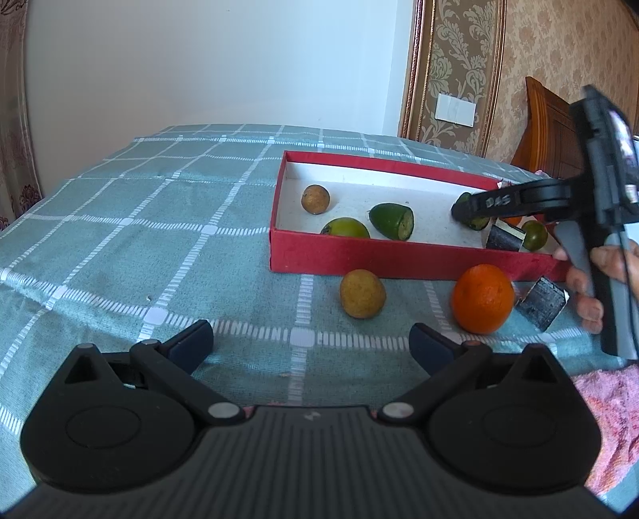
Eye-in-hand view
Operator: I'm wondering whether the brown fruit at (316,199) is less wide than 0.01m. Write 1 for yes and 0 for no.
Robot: 0
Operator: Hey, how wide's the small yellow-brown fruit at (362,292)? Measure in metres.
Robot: 0.026
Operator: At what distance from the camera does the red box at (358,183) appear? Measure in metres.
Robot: 0.346
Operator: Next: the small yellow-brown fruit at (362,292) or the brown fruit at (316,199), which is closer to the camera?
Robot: small yellow-brown fruit
